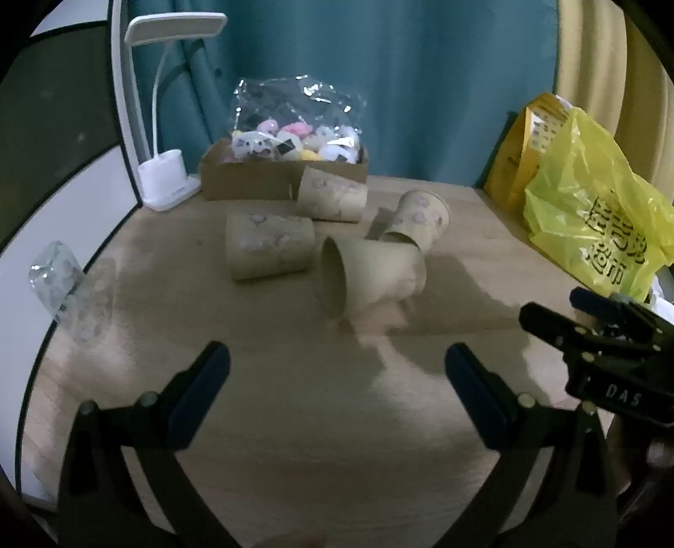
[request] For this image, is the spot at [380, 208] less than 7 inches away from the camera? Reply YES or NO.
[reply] NO
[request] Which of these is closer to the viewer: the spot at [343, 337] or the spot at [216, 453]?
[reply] In the comparison between the spot at [343, 337] and the spot at [216, 453], the closer to the camera is the spot at [216, 453].
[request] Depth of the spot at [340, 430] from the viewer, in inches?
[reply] The spot at [340, 430] lies at roughly 6.4 inches from the camera.
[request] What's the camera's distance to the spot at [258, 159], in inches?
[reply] The spot at [258, 159] is at a depth of 12.9 inches.
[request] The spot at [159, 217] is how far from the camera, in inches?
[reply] Seen from the camera, the spot at [159, 217] lies at a depth of 13.5 inches.
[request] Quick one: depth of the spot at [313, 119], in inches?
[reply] From the lens, the spot at [313, 119] is about 13.7 inches away.
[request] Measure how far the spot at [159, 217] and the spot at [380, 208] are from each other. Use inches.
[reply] Straight-line distance, the spot at [159, 217] to the spot at [380, 208]: 14.0 inches.
